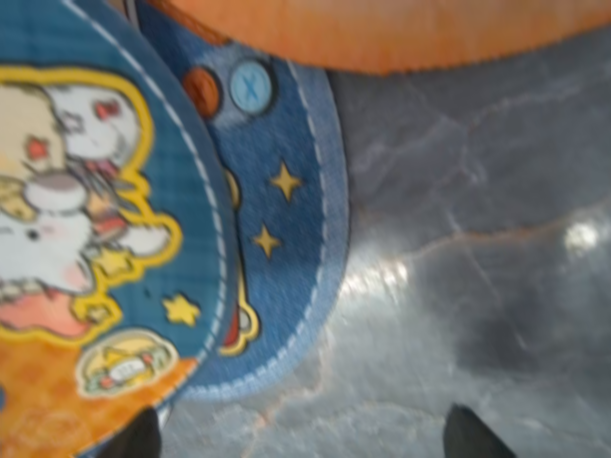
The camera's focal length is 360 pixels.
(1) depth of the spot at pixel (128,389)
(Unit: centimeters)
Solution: ~11.9 centimeters
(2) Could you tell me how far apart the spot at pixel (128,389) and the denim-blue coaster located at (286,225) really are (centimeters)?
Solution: ~7.4 centimeters
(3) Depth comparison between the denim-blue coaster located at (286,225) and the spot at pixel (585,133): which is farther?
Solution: The denim-blue coaster located at (286,225)
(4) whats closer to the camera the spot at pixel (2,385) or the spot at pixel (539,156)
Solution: The spot at pixel (539,156)
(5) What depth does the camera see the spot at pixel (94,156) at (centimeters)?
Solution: ~9.5 centimeters
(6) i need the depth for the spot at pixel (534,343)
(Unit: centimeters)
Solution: ~9.8 centimeters
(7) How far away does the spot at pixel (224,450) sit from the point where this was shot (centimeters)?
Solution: ~16.2 centimeters
